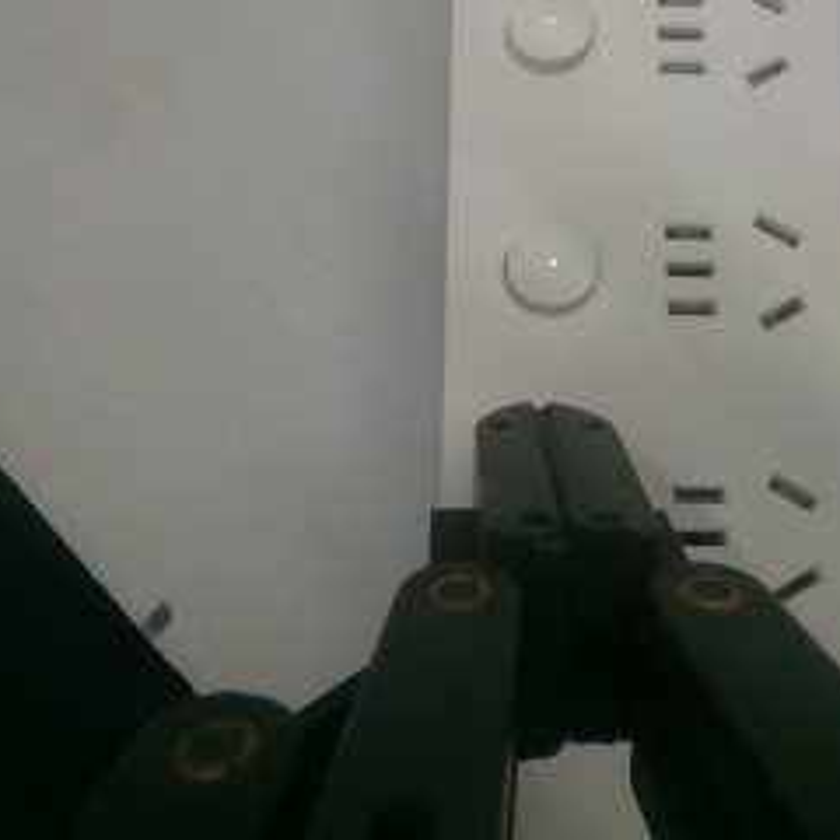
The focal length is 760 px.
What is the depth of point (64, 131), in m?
0.156
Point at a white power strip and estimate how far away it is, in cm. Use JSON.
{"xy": [656, 260], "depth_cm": 12.0}
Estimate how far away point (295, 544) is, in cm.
14.4
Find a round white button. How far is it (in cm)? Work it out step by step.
Location: (554, 257)
Edges: (505, 269), (596, 269)
Span in the image = 596 - 505 = 91 px
Real span: about 1.4 cm
Depth = focal length * real span / span in the image = 760 * 1.4 / 91 = 11.7 cm
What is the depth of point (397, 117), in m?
0.158
